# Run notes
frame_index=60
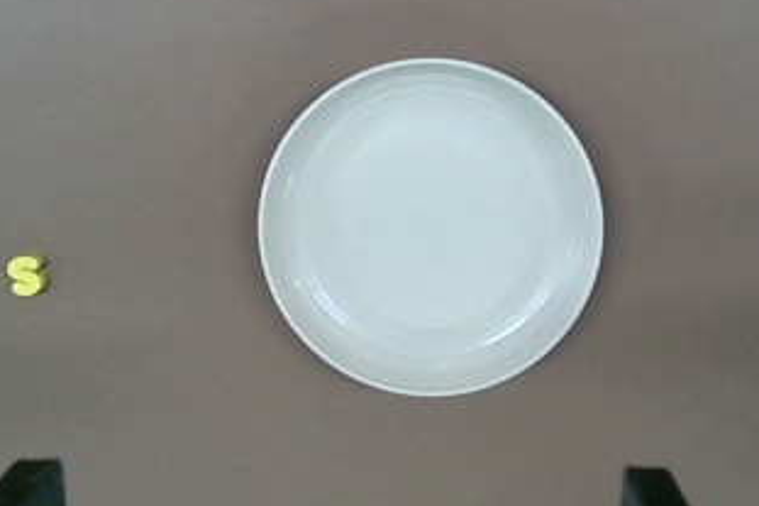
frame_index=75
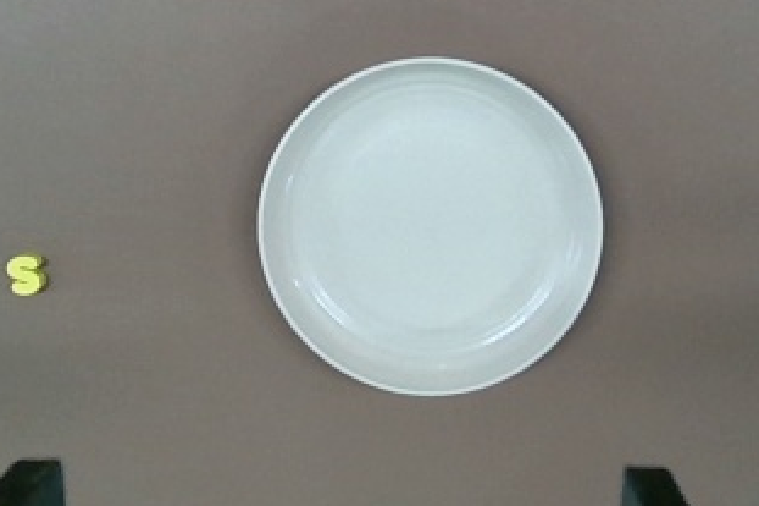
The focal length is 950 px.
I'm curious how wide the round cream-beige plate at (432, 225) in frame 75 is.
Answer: 19.9 cm
